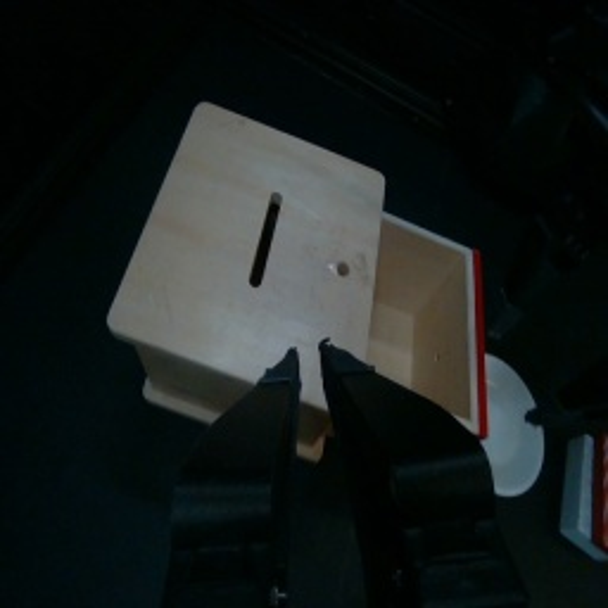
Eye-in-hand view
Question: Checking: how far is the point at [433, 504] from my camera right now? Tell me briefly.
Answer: About 7.1 cm.

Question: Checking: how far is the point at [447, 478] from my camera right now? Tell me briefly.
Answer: About 7.2 cm.

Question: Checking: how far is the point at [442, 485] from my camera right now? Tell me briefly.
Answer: About 7.1 cm.

